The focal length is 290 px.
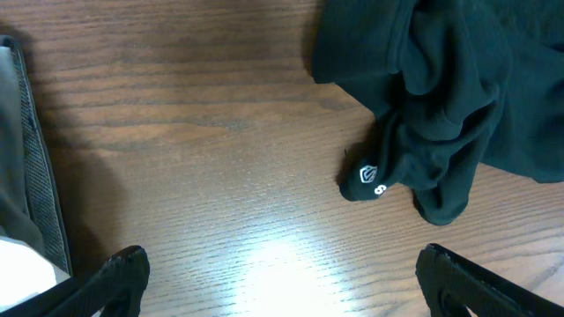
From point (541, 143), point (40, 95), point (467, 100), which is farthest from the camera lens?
point (541, 143)

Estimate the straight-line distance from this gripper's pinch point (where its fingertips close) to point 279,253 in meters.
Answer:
0.155

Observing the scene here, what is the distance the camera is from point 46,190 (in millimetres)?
210

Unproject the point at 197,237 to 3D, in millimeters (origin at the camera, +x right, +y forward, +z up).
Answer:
(-70, 233, -64)

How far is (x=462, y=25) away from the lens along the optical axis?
0.577ft

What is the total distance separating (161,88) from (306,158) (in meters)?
0.130

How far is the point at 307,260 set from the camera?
0.810ft

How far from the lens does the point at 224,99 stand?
234 millimetres

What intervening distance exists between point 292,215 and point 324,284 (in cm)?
6.9

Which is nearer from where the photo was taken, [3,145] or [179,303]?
[3,145]

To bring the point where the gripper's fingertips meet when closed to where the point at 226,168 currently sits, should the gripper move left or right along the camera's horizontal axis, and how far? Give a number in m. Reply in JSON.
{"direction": "left", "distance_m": 0.046}

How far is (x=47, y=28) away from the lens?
214 mm

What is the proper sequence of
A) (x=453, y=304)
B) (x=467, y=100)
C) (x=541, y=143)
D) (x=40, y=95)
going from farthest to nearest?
1. (x=541, y=143)
2. (x=40, y=95)
3. (x=467, y=100)
4. (x=453, y=304)

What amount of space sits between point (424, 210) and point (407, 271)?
0.065 meters

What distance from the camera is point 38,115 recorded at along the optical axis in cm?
21.4

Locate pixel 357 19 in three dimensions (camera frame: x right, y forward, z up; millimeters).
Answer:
(52, 202, 99)

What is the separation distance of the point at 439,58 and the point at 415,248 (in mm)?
168

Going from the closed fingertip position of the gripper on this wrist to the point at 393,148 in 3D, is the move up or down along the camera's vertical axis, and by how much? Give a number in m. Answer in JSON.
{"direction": "up", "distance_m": 0.042}

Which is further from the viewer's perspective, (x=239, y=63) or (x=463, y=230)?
(x=463, y=230)

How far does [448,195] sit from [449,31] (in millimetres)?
119

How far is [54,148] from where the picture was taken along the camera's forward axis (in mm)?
217

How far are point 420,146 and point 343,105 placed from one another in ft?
0.241

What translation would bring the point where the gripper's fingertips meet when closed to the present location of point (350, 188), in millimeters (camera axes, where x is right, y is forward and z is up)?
(53, 131, 10)

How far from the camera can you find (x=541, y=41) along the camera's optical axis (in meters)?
0.268

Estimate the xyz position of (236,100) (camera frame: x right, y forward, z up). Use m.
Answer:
(-0.039, 0.236, 0.048)

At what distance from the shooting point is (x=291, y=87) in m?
0.242

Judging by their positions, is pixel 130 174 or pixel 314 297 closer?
pixel 130 174
